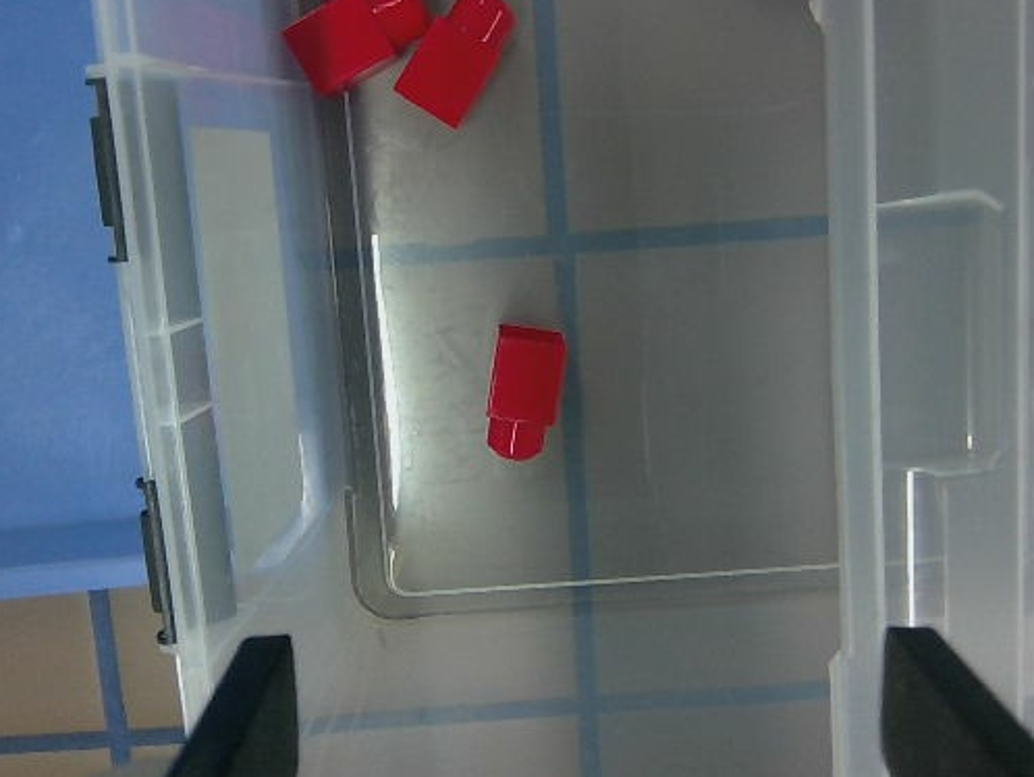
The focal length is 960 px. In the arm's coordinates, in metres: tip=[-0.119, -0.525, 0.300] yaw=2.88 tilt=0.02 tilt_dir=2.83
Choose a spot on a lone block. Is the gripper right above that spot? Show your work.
Lone block: pixel (524, 393)
Spot straight below the gripper: (526, 370)
Gap right in the picture ≈ -0.001 m
Gap up in the picture ≈ -0.011 m
Picture right, in the arm's axes = (cos(yaw), sin(yaw)) = (cos(2.88), sin(2.88)) = (-0.966, 0.259)
Picture up, in the arm's axes = (-sin(yaw), cos(yaw)) = (-0.259, -0.966)
Move = gap right × picture right + gap up × picture up = -0.001 × (-0.966, 0.259) + (-0.011) × (-0.259, -0.966) = (0.004, 0.010) m
Target = tip + move = (-0.119, -0.525) + (0.004, 0.010) = (-0.115, -0.515) m
Length of the move = √(0.004² + 0.010²) = 0.011 m
Lined up (within 0.02 m)? 0.011 < 0.02, so yes
